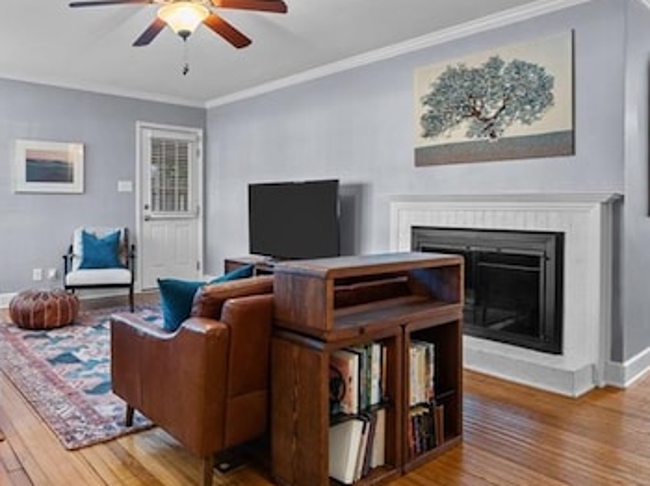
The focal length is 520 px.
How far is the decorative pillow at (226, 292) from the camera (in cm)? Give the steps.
Edges: (193, 306), (273, 290)
Actual size ≈ 33.3 cm
Size in the image = sqrt((273 - 193)^2 + (306 - 290)^2) = 82 px
Distance from the camera = focal length * actual size / size in the image = 520 * 33.3 / 82 = 211.2 cm
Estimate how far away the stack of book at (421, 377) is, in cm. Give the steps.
Edges: (421, 340), (421, 404)
Actual size ≈ 28.8 cm
Size in the image = 404 - 340 = 64 px
Distance from the camera = focal length * actual size / size in the image = 520 * 28.8 / 64 = 234.0 cm
